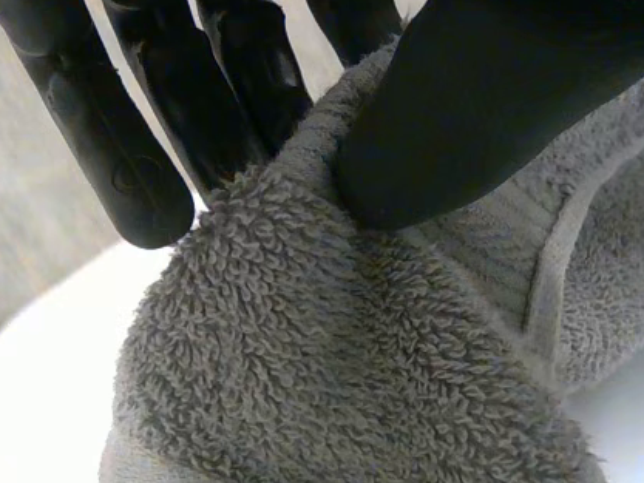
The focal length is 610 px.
Distance from camera to the point at (297,11): does it exceed 360 millimetres?
=> yes
How much distance separates the camera from the point at (8,332) (millimeters)? Digits only.
=> 687
Let me know whether the point at (13,298) is farther from the camera than 300 millimetres.
=> yes
how far away is the point at (71,256) from the camera in this shot
In millimeters, please. Digits only.
=> 725
